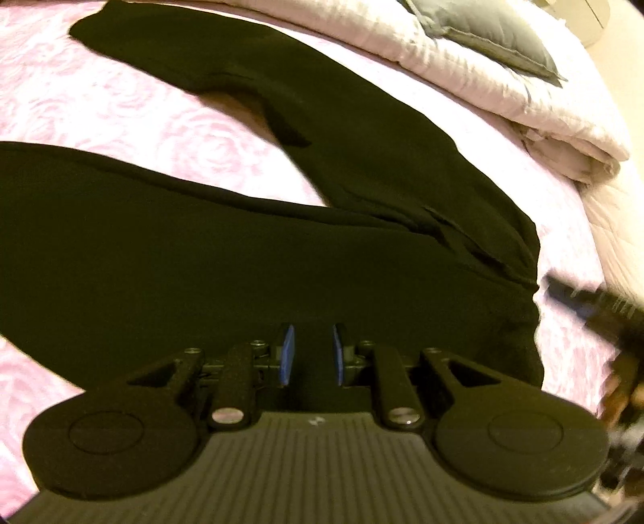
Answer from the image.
what is distance of pixel [208, 150] to the camera
Options: 18.2 cm | 25.8 cm | 36.6 cm
25.8 cm
Give me the range from the camera to pixel [512, 252].
Options: 8.1 cm | 38.9 cm | 17.7 cm | 85.6 cm
38.9 cm
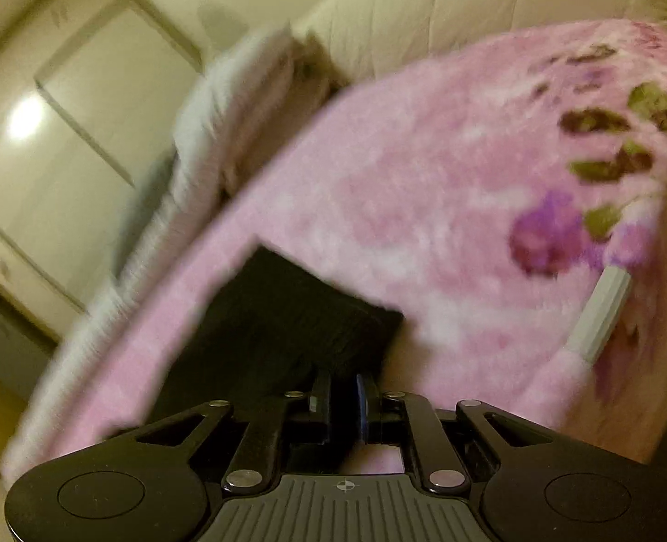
what is distance of pixel [129, 56] to the camera
Options: 88.8 cm | 163.5 cm
163.5 cm
Give me the range from the camera to pixel [444, 69].
Options: 47.0 cm | 15.5 cm | 27.0 cm
47.0 cm
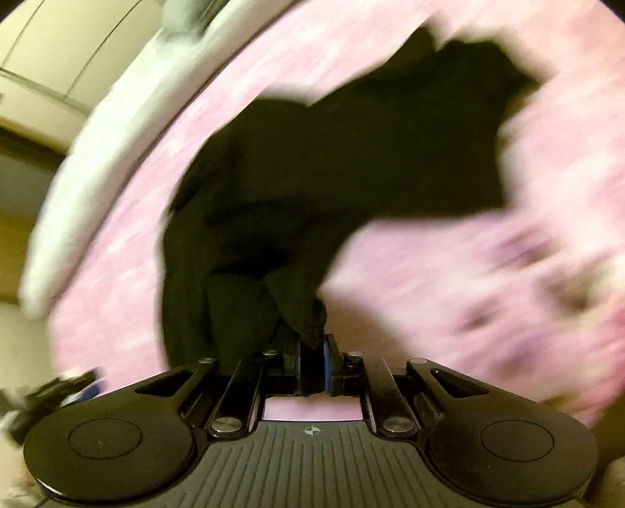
what is distance of pixel [356, 217] to the camera
Options: 3.7 cm | 25.6 cm | 13.5 cm | 7.1 cm
25.6 cm
Give me the range from the camera to pixel [247, 61].
Options: 47.0 cm | 80.1 cm | 27.6 cm
47.0 cm
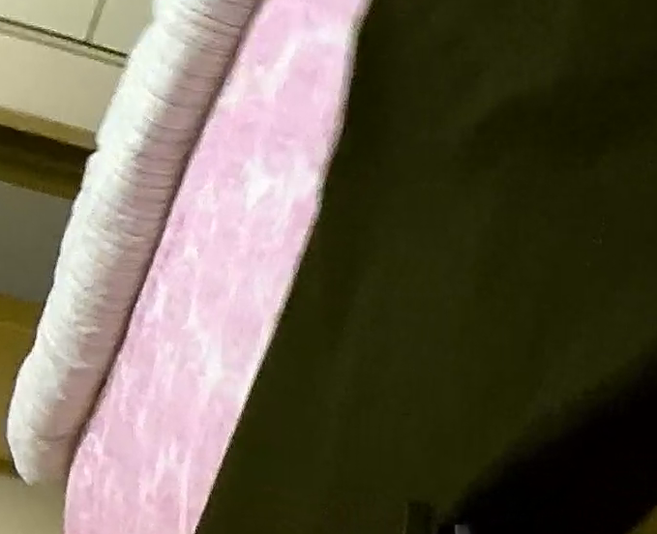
what is distance of pixel [56, 354] to the camera
Options: 332.0 cm | 178.5 cm | 96.0 cm | 51.6 cm
96.0 cm
Give me the range from the camera to pixel [224, 167].
Options: 136.0 cm | 276.7 cm | 66.8 cm | 32.8 cm
66.8 cm
